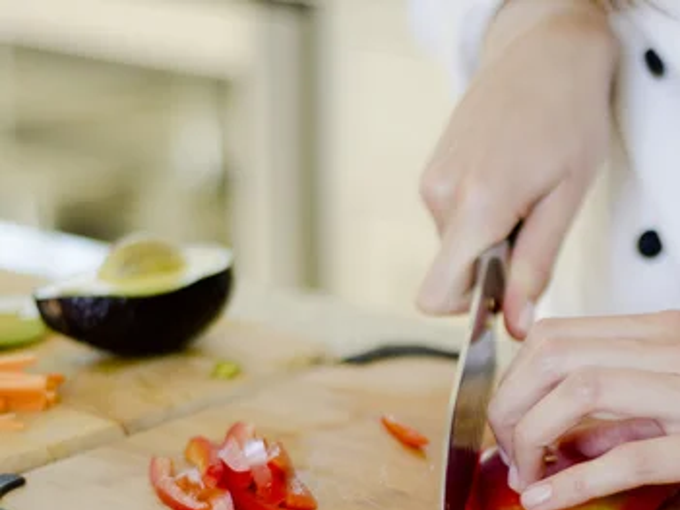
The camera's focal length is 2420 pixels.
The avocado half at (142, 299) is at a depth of 998 mm.
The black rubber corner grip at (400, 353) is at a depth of 1024 mm.
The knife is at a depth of 878 mm.
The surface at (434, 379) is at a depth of 996 mm.
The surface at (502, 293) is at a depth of 940 mm.
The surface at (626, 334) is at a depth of 829 mm.
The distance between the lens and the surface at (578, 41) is 976 mm.
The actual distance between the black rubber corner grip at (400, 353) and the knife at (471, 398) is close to 151 mm.
